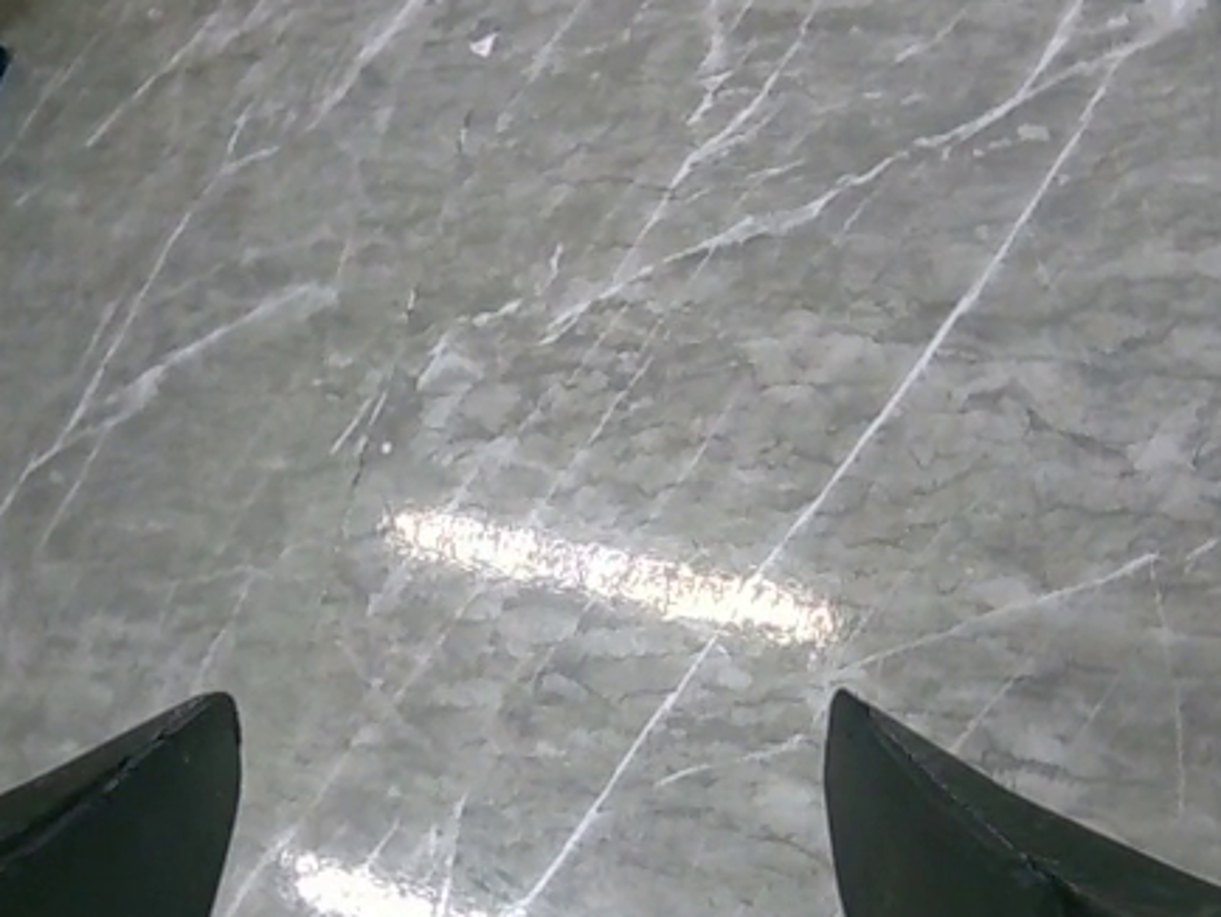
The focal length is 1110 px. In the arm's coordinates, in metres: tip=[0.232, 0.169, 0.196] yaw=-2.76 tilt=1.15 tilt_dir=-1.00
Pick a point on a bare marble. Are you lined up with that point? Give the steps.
Bare marble: pixel (521, 353)
Going straight down, the gripper lands at: (812, 794)
Gap right in the picture ≈ -0.091 m
Gap up in the picture ≈ 0.152 m
Picture right, in the arm's axes = (cos(yaw), sin(yaw)) = (cos(-2.76), sin(-2.76)) = (-0.928, -0.372)
Picture up, in the arm's axes = (-sin(yaw), cos(yaw)) = (0.372, -0.928)
Move = gap right × picture right + gap up × picture up = -0.091 × (-0.928, -0.372) + 0.152 × (0.372, -0.928) = (0.141, -0.107) m
New position = tip + move = (0.232, 0.169) + (0.141, -0.107) = (0.373, 0.062) m
Length of the move = √(0.141² + (-0.107)²) = 0.177 m
Lined up (within 0.02 m)? 0.177 ≥ 0.02, so no
